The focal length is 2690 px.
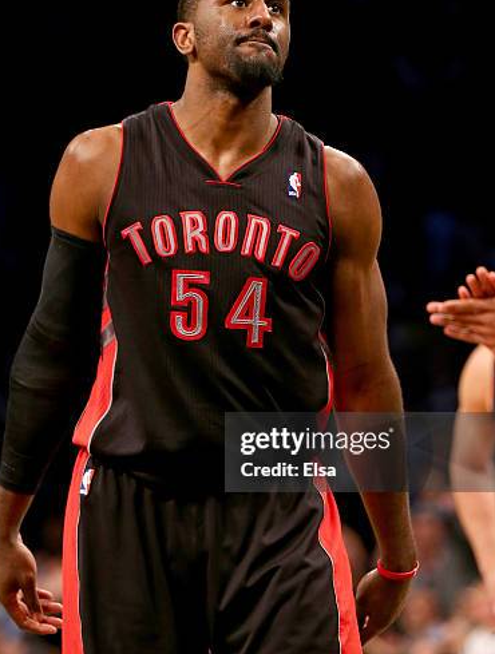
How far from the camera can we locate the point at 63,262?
546 centimetres

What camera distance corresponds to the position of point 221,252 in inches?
206

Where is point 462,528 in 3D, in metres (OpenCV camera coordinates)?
(1.17, 1.10, 14.65)

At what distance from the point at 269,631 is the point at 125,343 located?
26.0 inches

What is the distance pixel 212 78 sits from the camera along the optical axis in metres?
5.56

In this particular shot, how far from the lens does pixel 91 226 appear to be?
5406mm

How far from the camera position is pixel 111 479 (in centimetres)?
529

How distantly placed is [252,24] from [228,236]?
0.47 meters

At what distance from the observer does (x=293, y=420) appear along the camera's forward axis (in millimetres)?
5329

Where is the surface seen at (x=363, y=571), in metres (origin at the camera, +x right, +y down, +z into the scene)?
(0.63, 1.33, 14.57)

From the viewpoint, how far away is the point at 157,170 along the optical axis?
5370mm

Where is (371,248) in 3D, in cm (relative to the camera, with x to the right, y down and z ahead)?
(25, -16, 550)

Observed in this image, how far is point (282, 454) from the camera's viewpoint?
5.27 metres

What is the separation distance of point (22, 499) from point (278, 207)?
33.9 inches

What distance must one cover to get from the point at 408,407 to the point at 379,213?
12.1 metres

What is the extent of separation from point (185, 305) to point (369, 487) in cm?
74

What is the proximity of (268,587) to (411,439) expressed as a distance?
7.58 meters

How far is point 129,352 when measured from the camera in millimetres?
5305
